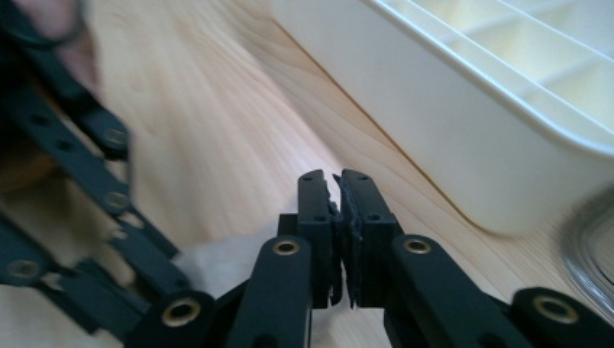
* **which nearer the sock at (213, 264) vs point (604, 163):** point (604, 163)
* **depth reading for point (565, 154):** 11.9 centimetres
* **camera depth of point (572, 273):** 15.8 centimetres
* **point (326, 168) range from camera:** 19.4 centimetres
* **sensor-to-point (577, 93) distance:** 21.1 centimetres
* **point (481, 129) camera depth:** 14.2 centimetres
